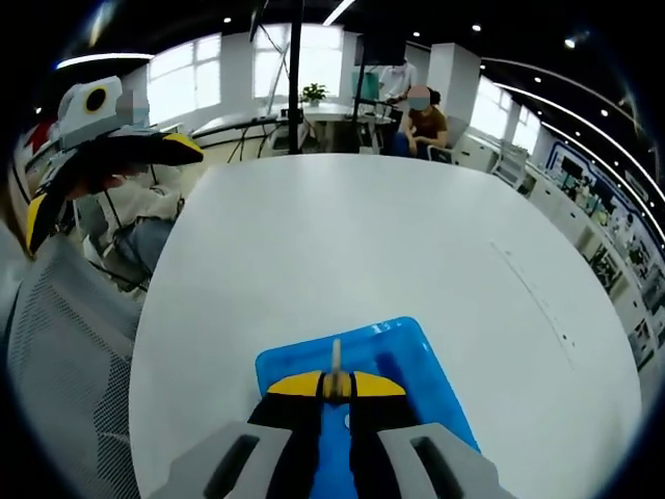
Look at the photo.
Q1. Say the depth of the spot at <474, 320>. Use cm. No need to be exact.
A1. 22 cm.

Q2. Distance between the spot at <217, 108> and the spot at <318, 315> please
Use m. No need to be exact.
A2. 4.23 m.

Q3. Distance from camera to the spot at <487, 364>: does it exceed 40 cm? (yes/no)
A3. No.

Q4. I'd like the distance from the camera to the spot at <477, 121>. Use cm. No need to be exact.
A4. 312 cm.

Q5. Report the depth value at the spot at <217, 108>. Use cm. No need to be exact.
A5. 267 cm.

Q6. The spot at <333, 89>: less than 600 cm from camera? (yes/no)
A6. Yes.

